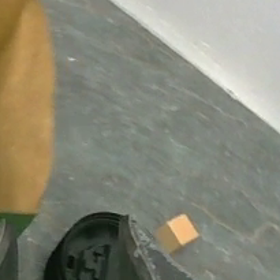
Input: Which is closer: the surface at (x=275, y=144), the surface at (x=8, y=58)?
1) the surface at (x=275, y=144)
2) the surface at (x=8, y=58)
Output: 2
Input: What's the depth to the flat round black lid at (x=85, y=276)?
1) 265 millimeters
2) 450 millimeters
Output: 2
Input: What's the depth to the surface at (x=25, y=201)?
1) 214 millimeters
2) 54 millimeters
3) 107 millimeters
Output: 1
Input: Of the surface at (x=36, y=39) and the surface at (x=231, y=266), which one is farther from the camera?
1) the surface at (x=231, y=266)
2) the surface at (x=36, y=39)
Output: 1
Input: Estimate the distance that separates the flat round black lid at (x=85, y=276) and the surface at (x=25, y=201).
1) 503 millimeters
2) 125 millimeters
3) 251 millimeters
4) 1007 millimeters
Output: 3
